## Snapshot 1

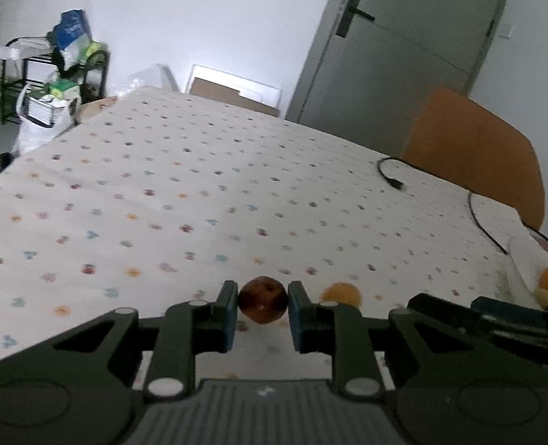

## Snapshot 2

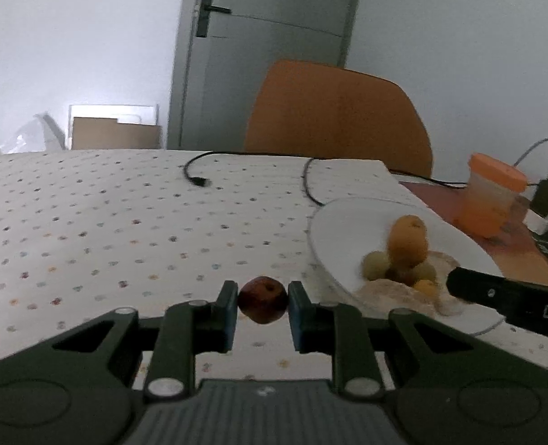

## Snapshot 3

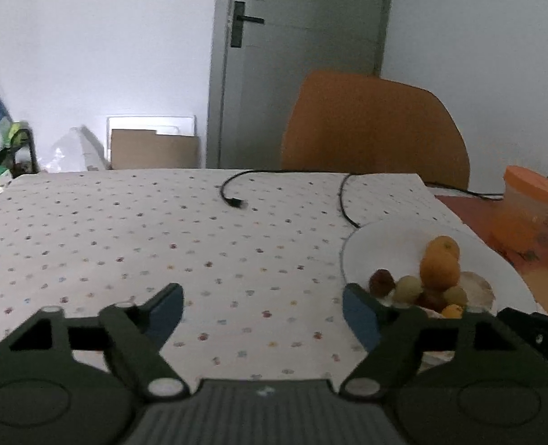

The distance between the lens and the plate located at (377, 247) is 12.8 in.
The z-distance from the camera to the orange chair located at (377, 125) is 28.7 in.
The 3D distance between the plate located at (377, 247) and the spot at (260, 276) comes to 4.7 in.
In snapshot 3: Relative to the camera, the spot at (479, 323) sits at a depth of 3.3 in.
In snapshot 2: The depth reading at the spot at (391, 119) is 29.7 in.
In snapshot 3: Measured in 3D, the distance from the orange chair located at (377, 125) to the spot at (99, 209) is 24.2 in.
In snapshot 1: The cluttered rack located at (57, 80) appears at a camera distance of 49.4 in.
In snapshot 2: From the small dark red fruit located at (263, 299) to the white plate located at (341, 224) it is 7.9 in.
